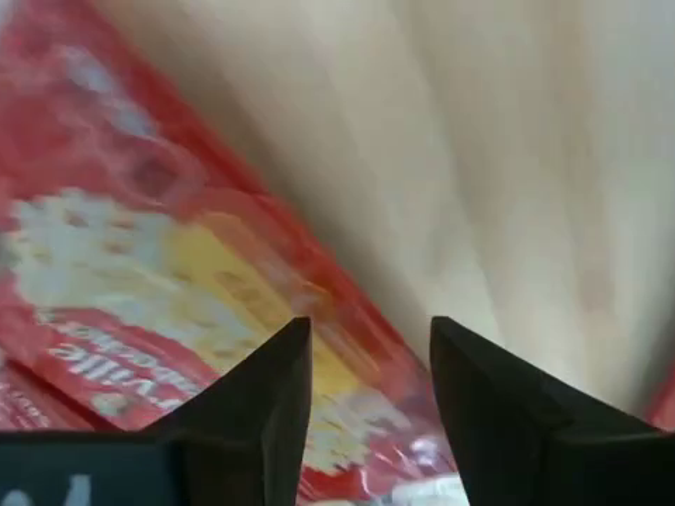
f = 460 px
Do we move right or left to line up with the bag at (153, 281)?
left
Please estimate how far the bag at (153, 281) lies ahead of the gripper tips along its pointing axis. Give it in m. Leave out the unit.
0.020
